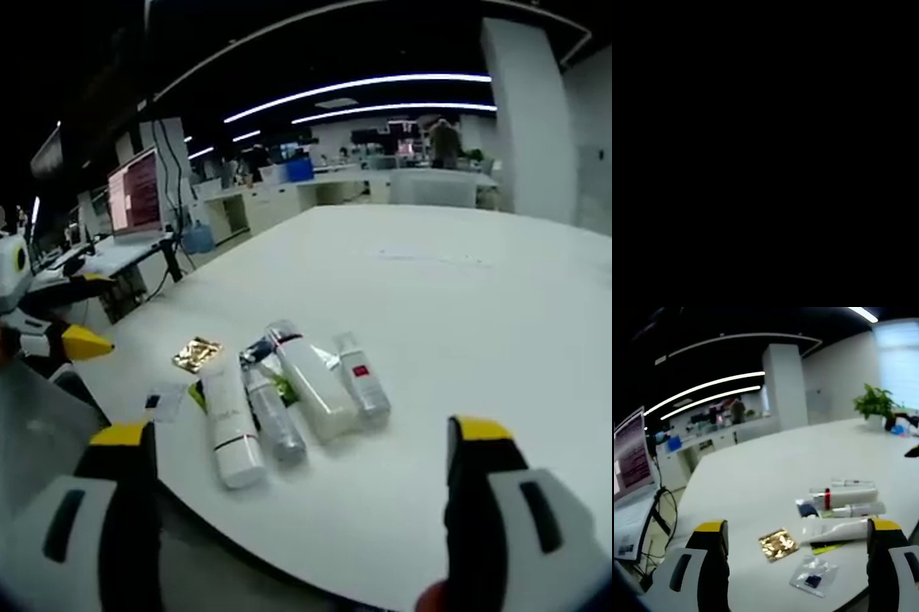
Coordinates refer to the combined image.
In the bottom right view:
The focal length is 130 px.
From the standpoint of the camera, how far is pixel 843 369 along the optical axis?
1.954 metres

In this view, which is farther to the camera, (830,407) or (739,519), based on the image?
(830,407)

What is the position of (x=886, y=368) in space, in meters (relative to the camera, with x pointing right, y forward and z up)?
(1.814, 1.137, 1.549)

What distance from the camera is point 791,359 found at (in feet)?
7.673

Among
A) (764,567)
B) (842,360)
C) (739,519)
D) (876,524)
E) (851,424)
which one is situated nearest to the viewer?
(876,524)

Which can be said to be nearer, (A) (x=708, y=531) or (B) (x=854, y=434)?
(A) (x=708, y=531)

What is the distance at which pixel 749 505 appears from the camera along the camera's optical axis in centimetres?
36.7

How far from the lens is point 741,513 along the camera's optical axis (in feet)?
1.127

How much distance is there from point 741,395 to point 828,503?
562.9 centimetres

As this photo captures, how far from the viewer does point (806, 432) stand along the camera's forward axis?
40.89 inches

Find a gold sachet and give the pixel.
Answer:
[779, 544]

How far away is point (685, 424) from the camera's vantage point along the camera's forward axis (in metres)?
4.758

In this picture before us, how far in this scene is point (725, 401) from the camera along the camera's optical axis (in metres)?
4.872

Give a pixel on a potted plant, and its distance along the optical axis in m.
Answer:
(874, 405), 0.664 m

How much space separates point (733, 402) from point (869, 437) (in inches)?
153.34

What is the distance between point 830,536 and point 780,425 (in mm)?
2806

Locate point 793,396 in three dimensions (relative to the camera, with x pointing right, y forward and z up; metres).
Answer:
(0.543, 2.703, 1.383)

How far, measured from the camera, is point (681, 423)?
4679 millimetres

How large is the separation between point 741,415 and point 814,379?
2.286 metres
